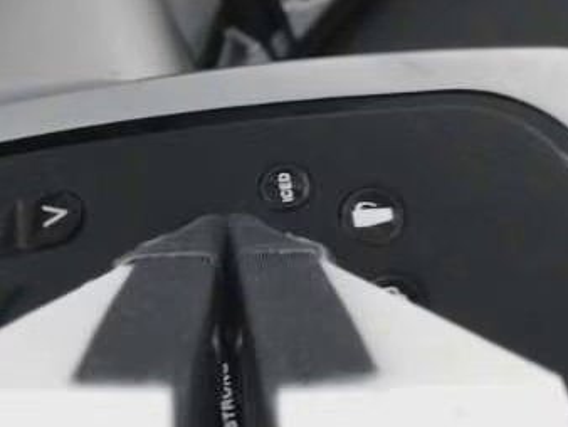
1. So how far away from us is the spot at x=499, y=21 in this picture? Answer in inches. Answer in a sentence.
The spot at x=499, y=21 appears at a camera distance of 19.3 in.
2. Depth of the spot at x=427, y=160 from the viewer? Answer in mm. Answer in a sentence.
The depth of the spot at x=427, y=160 is 184 mm.
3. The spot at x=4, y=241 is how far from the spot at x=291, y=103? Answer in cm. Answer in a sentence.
Measured in 3D, the distance from the spot at x=291, y=103 to the spot at x=4, y=241 is 5.6 cm.
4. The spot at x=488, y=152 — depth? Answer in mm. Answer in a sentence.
The depth of the spot at x=488, y=152 is 184 mm.
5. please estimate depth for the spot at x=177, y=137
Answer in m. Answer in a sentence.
The distance between the lens and the spot at x=177, y=137 is 0.188 m.
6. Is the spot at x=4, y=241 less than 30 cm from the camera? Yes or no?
yes
